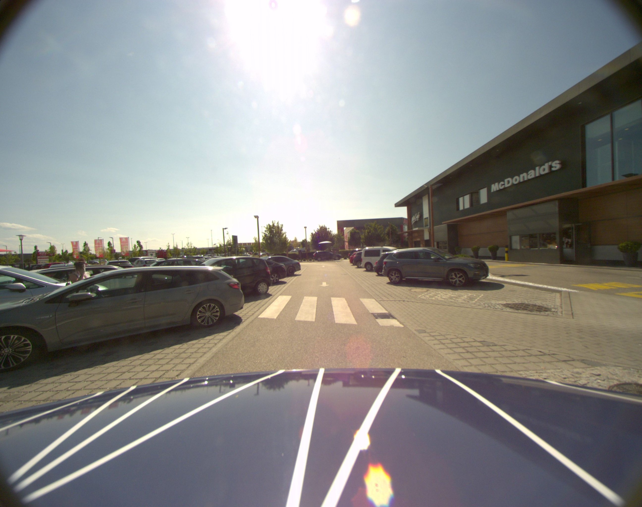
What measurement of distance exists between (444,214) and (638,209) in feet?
56.4

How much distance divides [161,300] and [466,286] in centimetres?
1045

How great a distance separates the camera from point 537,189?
1558 centimetres

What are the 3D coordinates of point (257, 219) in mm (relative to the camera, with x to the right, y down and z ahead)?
(-7404, -4143, 25822)

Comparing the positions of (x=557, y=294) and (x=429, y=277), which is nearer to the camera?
(x=557, y=294)

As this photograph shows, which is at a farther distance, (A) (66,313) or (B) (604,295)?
(B) (604,295)

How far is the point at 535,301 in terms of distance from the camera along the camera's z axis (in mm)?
6546

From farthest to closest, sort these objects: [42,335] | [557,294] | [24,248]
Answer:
[24,248] > [557,294] > [42,335]

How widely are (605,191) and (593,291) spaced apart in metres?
8.19

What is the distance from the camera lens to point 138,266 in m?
20.7

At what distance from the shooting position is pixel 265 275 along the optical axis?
9100 mm

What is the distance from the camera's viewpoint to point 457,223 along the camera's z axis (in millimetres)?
24796

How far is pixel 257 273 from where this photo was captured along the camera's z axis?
29.0ft

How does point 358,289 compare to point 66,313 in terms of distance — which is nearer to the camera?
point 66,313

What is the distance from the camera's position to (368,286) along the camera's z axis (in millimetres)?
11163

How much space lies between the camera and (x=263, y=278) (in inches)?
355

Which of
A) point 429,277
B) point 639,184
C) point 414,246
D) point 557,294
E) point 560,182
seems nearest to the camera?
point 557,294

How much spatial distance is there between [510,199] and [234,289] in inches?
847

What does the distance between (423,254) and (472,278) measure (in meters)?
2.01

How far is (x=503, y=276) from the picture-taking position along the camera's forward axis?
37.6 ft

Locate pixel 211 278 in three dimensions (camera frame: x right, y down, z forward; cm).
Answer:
(-264, 53, 537)

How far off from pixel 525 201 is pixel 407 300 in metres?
15.7

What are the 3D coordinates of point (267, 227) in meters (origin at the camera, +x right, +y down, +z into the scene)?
(-6.38, -3.24, 26.07)
